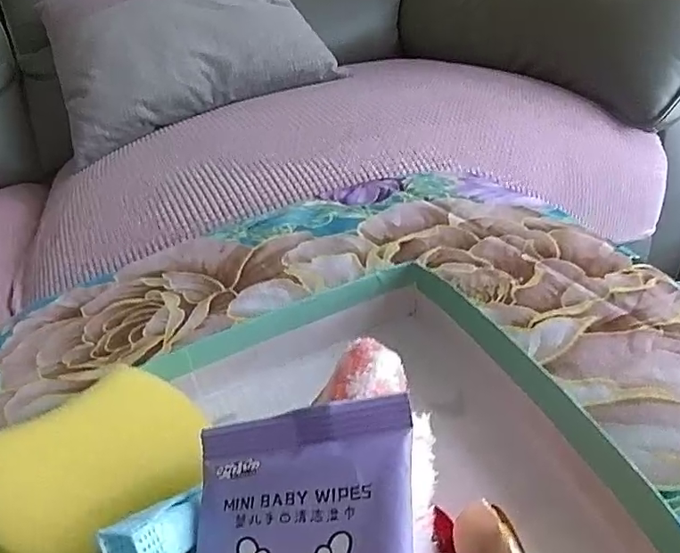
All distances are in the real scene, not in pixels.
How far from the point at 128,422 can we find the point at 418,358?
0.446 feet

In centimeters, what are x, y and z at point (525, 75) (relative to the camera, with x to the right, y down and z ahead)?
(28.8, -33.0, 79.1)

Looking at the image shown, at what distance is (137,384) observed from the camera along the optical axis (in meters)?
0.221

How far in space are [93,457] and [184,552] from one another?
0.233ft

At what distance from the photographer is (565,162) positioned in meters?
0.586

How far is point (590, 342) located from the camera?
242mm

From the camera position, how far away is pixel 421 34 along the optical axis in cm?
99.6

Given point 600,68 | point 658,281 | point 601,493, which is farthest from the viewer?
point 600,68

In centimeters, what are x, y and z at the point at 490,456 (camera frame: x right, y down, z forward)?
(6.2, 6.9, 20.6)

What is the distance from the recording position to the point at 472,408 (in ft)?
0.749

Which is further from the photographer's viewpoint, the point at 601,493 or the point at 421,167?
the point at 421,167

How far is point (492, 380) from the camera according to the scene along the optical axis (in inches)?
9.09

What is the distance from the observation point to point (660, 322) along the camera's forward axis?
0.251 metres

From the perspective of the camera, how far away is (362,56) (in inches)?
40.14

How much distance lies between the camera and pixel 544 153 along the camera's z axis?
0.579 meters

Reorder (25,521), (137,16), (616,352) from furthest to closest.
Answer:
(137,16)
(616,352)
(25,521)

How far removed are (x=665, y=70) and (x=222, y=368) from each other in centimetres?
71.0

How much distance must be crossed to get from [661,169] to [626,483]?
0.650 meters

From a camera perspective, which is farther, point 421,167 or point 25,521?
point 421,167

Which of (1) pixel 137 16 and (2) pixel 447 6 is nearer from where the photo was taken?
(1) pixel 137 16

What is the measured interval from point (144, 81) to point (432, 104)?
0.394 m

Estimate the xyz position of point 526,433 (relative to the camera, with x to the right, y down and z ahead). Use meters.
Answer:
(0.077, 0.060, 0.209)

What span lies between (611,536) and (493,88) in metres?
0.636
